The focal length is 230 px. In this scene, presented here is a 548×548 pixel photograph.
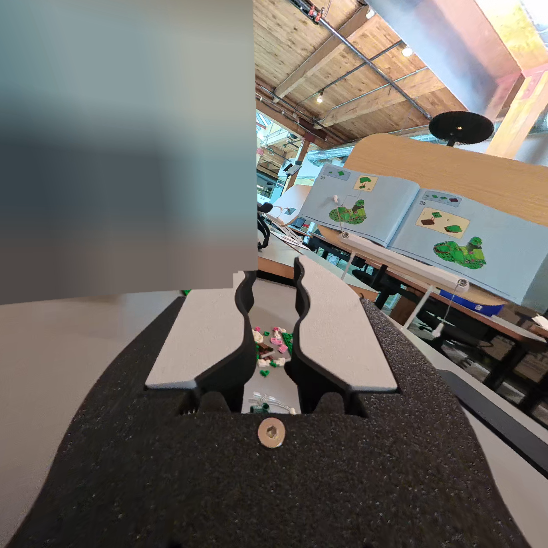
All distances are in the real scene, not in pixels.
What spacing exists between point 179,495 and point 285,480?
19 mm

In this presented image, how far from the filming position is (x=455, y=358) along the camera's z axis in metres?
2.998

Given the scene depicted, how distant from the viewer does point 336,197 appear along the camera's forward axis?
17.74 inches

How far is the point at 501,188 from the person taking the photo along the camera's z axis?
1.198 ft

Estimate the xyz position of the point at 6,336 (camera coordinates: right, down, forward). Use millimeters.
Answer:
(-201, 47, 173)

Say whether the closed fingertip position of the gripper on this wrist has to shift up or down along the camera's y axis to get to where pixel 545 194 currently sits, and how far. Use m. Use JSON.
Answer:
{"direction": "up", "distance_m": 0.110}

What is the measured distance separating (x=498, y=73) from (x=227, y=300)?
341.4 centimetres

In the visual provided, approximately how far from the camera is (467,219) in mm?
366

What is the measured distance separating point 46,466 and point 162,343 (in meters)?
0.120

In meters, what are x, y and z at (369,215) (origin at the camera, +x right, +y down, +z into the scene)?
(0.174, -0.107, 0.419)

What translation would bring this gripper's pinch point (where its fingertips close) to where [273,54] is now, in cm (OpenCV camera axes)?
(-0.8, -405.4, 412.3)

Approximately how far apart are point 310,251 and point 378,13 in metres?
1.862

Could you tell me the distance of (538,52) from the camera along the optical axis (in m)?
1.936

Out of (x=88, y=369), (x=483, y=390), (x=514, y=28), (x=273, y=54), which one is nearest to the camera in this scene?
(x=88, y=369)

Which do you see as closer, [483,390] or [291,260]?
[483,390]

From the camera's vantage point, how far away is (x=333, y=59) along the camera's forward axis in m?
3.759

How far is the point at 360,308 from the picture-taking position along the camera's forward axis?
0.088 meters

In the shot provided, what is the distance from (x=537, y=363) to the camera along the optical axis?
2542 mm

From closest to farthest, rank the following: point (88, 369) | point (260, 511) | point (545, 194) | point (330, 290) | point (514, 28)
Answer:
point (260, 511) → point (330, 290) → point (88, 369) → point (545, 194) → point (514, 28)

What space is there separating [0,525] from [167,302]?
0.216 m

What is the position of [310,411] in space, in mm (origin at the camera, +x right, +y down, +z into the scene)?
(35, 130, 218)

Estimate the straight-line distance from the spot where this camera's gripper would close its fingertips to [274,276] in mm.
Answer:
437

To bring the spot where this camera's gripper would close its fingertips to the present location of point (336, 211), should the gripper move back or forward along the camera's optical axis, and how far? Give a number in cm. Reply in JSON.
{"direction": "forward", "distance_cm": 30.5}

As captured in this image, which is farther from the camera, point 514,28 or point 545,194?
point 514,28

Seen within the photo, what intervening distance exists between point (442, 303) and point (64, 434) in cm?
196.8

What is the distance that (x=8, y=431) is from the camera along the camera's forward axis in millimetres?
124

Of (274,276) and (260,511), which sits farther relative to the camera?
(274,276)
